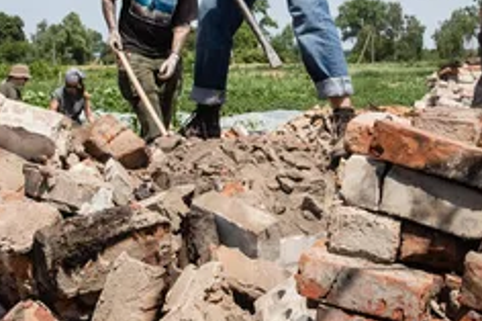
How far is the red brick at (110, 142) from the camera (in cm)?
502.0
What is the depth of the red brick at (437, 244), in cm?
297.7
